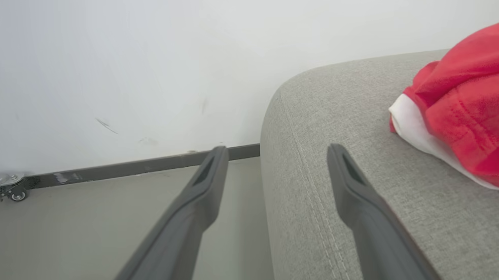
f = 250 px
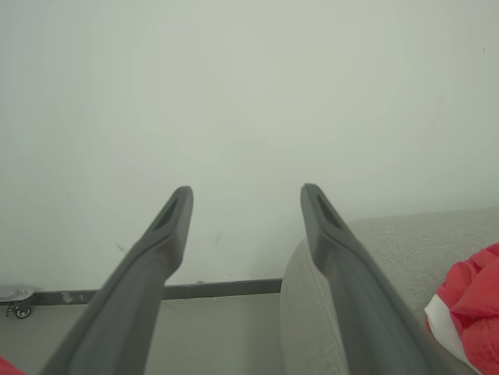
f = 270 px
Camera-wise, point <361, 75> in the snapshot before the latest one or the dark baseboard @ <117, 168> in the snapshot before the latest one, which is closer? point <361, 75> in the snapshot before the latest one
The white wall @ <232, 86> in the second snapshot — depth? about 57.9 cm
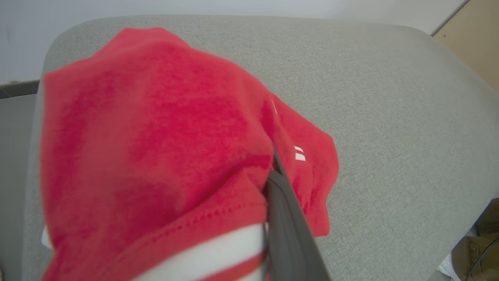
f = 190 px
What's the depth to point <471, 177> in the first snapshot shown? about 15.0 cm
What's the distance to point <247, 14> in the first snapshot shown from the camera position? about 55.1 cm
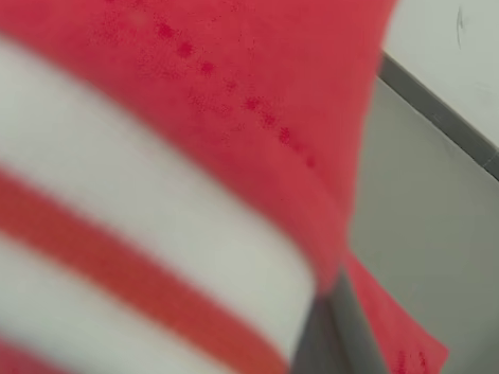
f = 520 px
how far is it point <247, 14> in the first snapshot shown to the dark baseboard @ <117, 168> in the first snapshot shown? about 58.3 cm
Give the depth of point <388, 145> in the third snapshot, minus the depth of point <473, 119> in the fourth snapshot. -58.2 cm
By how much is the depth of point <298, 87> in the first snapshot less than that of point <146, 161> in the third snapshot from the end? 29.7 cm
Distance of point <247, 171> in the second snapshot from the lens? about 65.8 cm
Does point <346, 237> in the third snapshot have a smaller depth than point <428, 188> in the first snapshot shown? no
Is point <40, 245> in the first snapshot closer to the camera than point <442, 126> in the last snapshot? yes
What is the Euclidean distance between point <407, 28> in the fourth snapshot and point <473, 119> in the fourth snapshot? about 18.0 cm
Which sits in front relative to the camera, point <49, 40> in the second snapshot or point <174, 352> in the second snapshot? point <49, 40> in the second snapshot
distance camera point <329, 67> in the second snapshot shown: about 57.1 cm
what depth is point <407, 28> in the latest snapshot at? about 85.7 cm
